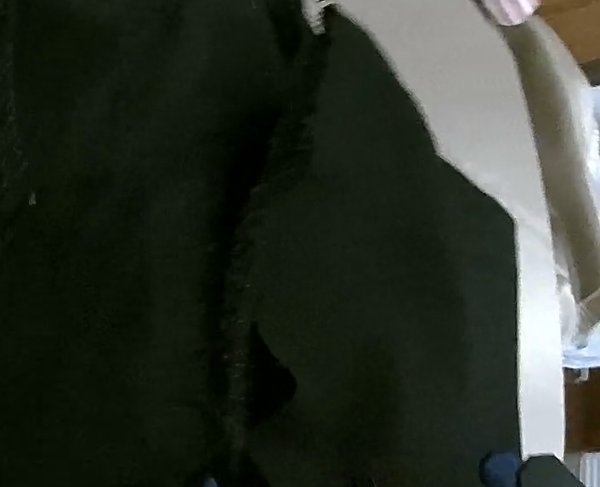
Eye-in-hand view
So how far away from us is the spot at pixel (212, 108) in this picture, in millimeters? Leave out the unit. 160
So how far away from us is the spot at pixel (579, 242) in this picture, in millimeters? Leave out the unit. 825
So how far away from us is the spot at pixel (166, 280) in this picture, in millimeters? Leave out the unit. 137
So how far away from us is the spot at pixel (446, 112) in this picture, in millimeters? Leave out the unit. 371
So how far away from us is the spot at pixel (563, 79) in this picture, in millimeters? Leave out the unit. 711
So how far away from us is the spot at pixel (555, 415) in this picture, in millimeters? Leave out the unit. 504
